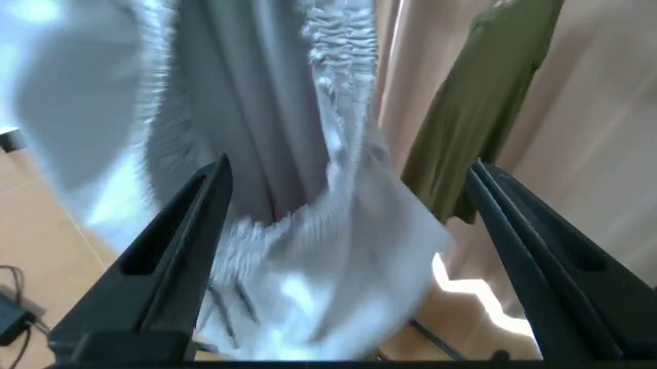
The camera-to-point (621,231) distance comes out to 69.9 centimetres.
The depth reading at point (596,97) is 59.7 centimetres.
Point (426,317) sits 98.8 centimetres from the camera.
